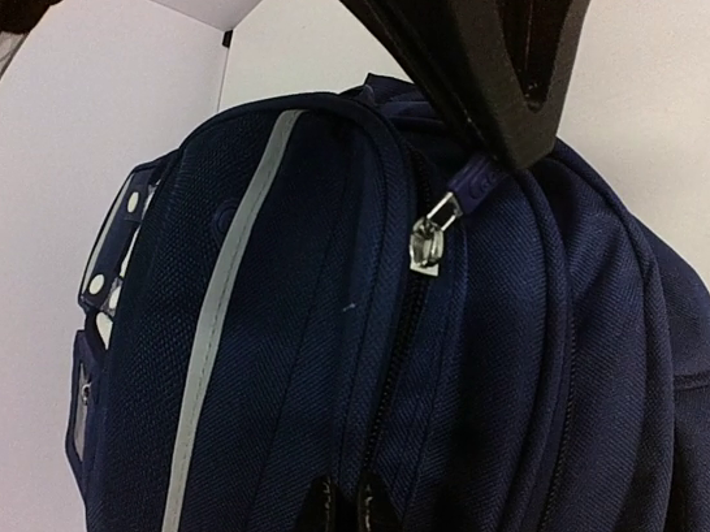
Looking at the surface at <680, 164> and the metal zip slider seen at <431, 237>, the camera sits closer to the metal zip slider seen at <431, 237>.
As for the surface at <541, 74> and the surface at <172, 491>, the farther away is the surface at <172, 491>.
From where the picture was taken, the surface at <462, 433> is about 0.09 m away.
